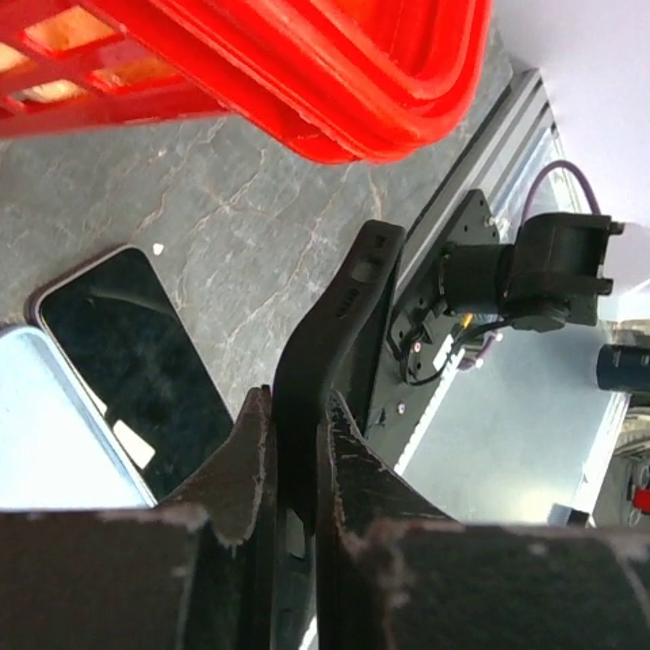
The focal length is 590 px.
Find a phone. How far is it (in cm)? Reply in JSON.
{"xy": [104, 312], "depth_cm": 31.1}
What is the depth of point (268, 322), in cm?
40.3
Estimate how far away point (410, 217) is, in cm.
51.6
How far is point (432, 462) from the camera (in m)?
0.555
